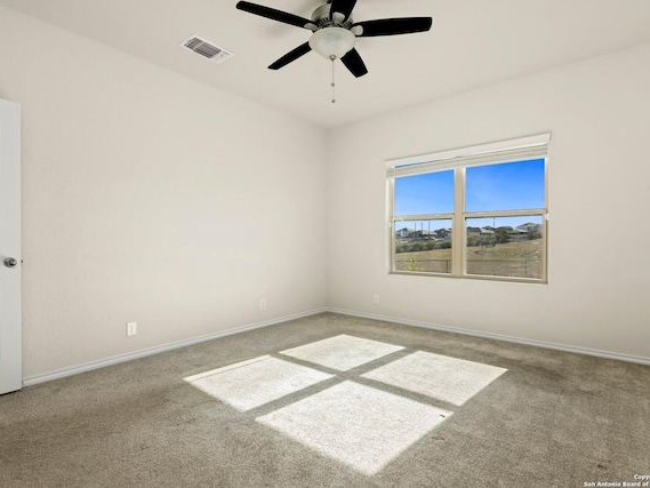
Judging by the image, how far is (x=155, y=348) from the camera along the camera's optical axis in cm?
346

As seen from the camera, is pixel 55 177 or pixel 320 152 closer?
pixel 55 177

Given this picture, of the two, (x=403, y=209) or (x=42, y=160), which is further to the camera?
(x=403, y=209)

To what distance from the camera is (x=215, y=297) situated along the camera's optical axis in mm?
3994

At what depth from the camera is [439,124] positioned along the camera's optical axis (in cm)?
438

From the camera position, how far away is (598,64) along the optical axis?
3.42 m

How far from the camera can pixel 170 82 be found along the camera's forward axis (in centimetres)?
356

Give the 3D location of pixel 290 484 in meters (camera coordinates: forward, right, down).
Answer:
(1.60, -0.15, 1.07)

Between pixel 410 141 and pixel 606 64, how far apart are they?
6.51 ft

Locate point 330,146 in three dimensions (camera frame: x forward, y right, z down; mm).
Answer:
(5484, 85, -1488)

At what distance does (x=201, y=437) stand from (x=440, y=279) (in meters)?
3.31

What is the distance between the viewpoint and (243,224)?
431cm

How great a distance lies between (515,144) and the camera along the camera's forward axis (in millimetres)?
3857

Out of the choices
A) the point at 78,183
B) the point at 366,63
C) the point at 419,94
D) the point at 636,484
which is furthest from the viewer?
the point at 419,94

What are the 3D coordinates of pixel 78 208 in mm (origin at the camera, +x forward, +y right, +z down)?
(2933, -2059, -295)

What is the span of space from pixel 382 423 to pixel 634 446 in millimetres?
1314

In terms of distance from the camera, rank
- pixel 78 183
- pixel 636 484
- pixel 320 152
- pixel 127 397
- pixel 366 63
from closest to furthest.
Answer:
pixel 636 484 → pixel 127 397 → pixel 78 183 → pixel 366 63 → pixel 320 152

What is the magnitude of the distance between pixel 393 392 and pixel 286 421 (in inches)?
33.2

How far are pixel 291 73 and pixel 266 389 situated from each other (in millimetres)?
3018

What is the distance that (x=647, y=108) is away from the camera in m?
3.22

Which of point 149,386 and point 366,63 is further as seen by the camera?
point 366,63

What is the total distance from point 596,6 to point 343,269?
150 inches

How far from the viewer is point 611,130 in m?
3.37
